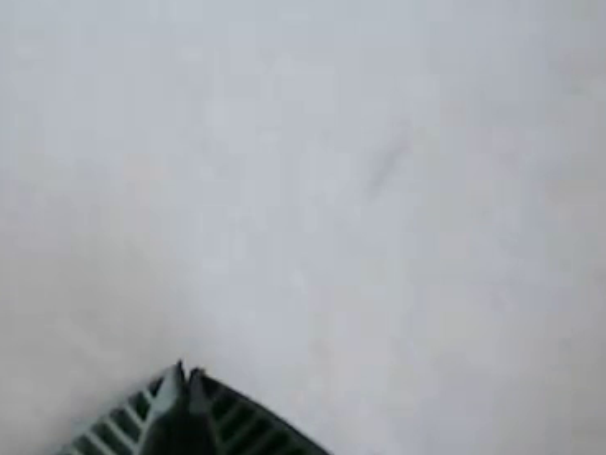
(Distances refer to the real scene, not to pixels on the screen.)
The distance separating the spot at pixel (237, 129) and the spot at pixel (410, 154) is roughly 30 millimeters.
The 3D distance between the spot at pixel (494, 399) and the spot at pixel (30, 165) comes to 90 millimeters.
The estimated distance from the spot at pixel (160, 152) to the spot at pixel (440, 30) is 52 millimeters.
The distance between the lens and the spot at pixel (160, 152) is 129 millimeters.
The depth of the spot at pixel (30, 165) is 128 millimeters.
